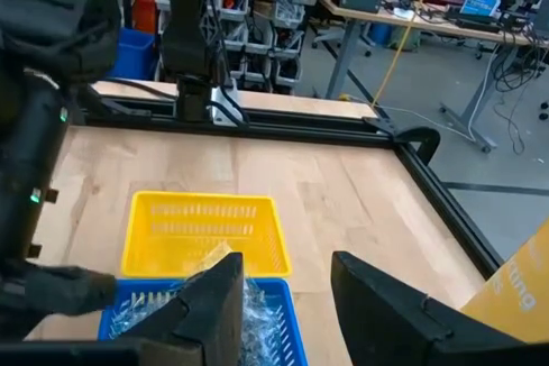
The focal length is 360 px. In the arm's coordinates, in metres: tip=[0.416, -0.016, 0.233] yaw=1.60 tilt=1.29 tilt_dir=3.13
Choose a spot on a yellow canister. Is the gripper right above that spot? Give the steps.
Yellow canister: pixel (542, 299)
Spot straight below the gripper: below the picture
Error right in the picture ≈ 0.191 m
Error up in the picture ≈ 0.074 m
Picture right, in the arm's axes = (cos(yaw), sin(yaw)) = (cos(1.60), sin(1.60)) = (-0.029, 1.000)
Picture up, in the arm's axes = (-sin(yaw), cos(yaw)) = (-1.000, -0.029)
Move = error right × picture right + error up × picture up = 0.191 × (-0.029, 1.000) + 0.074 × (-1.000, -0.029) = (-0.080, 0.189) m
Target = tip + move = (0.416, -0.016) + (-0.080, 0.189) = (0.336, 0.173) m
Distance to move = √((-0.080)² + 0.189²) = 0.205 m
Lined up (within 0.02 m)? 0.205 ≥ 0.02, so no
